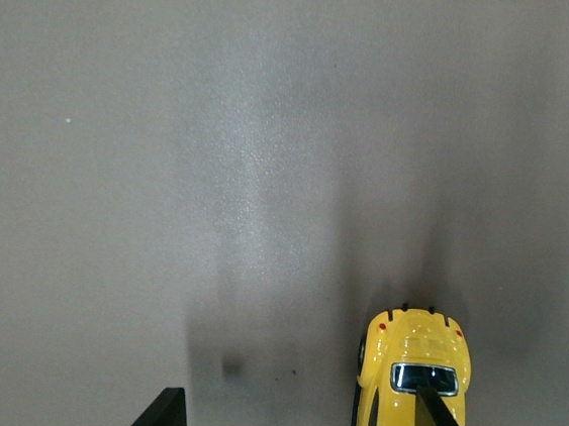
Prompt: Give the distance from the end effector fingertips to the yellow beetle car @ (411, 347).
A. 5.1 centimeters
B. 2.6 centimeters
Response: A

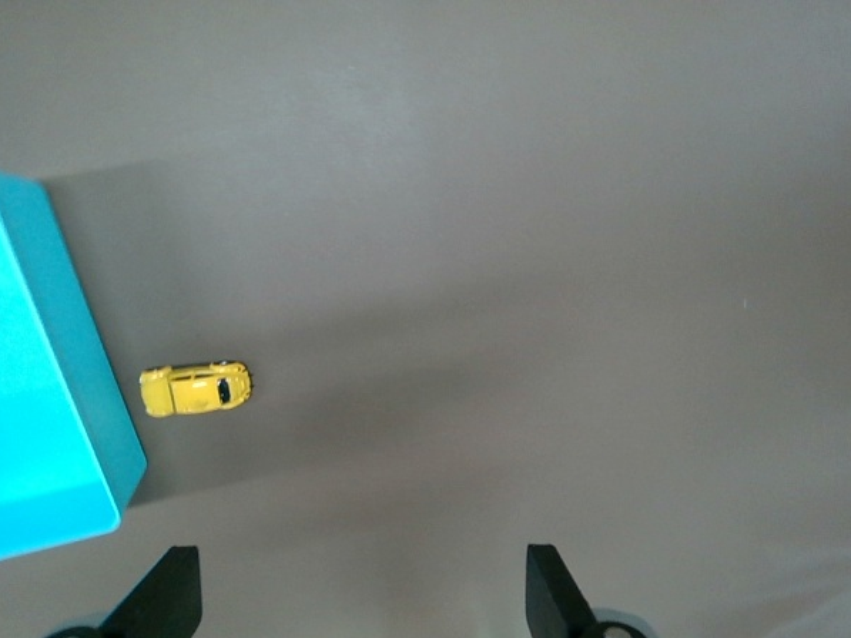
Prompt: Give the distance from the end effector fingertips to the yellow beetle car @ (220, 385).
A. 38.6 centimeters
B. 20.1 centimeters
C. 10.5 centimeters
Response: A

